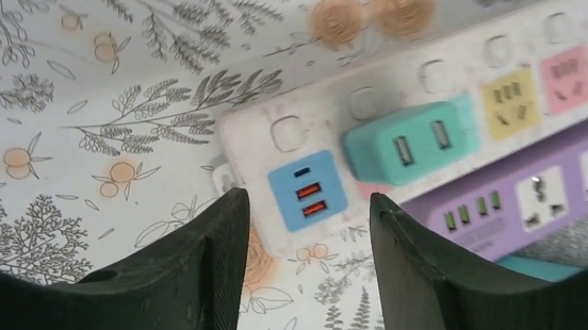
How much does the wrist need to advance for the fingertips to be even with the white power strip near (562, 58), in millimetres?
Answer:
115mm
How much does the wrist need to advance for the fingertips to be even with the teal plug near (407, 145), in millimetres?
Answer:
28mm
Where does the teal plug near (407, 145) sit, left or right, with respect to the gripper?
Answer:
Right
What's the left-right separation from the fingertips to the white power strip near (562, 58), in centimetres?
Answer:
Right: 14.8cm
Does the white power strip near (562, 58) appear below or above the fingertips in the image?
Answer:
Above
